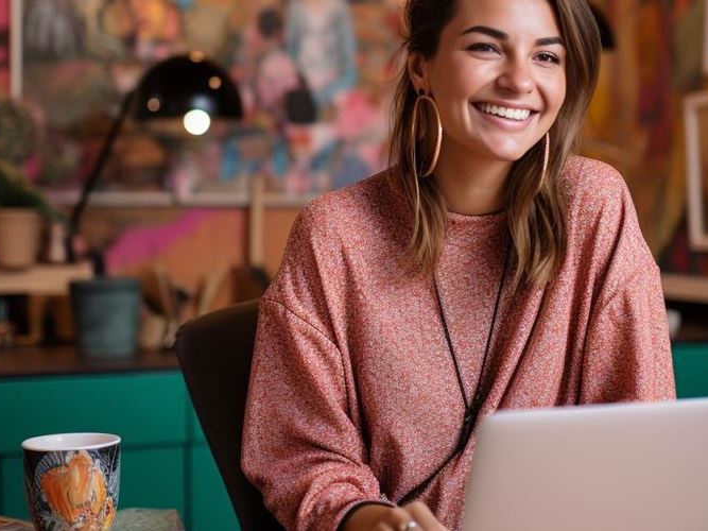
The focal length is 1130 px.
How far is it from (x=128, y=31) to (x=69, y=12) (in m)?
0.16

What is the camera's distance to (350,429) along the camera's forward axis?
4.65ft

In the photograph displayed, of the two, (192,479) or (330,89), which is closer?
(192,479)

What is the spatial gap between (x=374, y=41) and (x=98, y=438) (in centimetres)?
230

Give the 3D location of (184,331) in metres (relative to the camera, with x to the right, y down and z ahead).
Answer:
(-0.22, 0.09, 1.46)

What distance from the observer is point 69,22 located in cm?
302

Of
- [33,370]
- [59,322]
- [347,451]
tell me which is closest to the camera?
[347,451]

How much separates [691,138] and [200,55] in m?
1.29

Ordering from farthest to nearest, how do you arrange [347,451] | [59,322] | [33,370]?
1. [59,322]
2. [33,370]
3. [347,451]

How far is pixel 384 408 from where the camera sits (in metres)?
1.44

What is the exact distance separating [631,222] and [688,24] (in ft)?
5.51

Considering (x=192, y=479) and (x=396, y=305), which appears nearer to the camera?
(x=396, y=305)

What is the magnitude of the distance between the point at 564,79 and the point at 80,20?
1.89 m

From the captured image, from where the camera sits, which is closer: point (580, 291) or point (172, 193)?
point (580, 291)

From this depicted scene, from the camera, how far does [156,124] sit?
2970mm

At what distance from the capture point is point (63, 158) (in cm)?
303

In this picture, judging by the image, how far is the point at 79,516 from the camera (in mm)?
1099

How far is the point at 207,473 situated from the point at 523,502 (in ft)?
5.87

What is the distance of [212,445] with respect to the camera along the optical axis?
1.46 meters

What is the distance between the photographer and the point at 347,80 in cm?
326

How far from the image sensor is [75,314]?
2767 millimetres

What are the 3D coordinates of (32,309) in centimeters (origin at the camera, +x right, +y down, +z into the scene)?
(-82, 11, 295)

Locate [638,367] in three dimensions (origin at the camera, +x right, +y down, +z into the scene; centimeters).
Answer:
(36, 13, 139)
